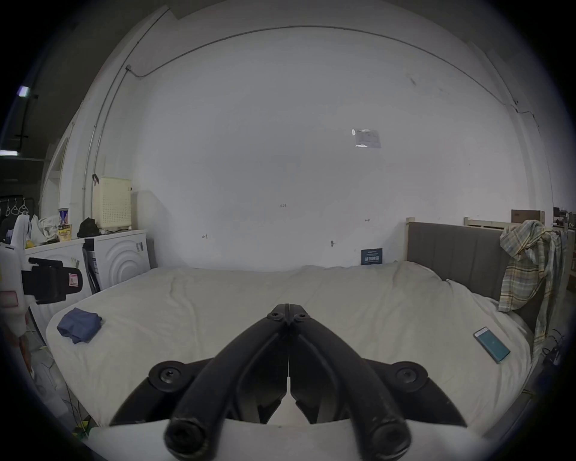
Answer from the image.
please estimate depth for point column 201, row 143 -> ~1.22 m
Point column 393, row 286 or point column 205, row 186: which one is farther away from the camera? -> Point column 205, row 186
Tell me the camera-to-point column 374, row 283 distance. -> ~0.80 m
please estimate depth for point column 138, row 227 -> ~1.34 m
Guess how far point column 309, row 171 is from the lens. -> ~1.17 m
